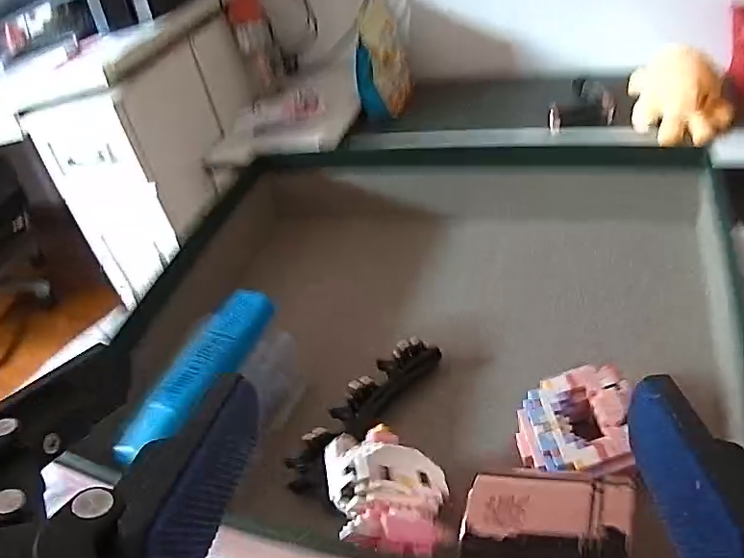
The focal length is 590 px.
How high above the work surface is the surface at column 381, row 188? 2.4 cm.
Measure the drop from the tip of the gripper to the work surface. 10.8 cm.
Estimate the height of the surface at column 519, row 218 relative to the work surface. 0.0 cm.
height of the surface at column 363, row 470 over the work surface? 3.0 cm.
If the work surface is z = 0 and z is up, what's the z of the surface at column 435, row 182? 2.7 cm.
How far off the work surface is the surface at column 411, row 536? 3.2 cm.
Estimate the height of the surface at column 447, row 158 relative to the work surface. 4.2 cm.
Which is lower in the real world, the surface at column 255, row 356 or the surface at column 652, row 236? The surface at column 652, row 236.
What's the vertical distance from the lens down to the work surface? 21.5 cm.
